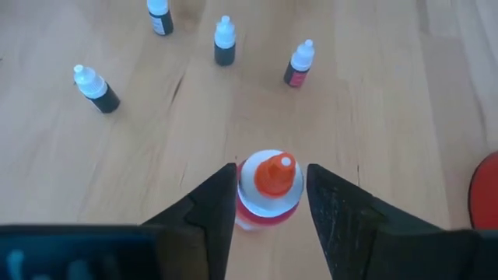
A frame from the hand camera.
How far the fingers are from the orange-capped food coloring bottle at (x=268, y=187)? That's about 0.3 in.
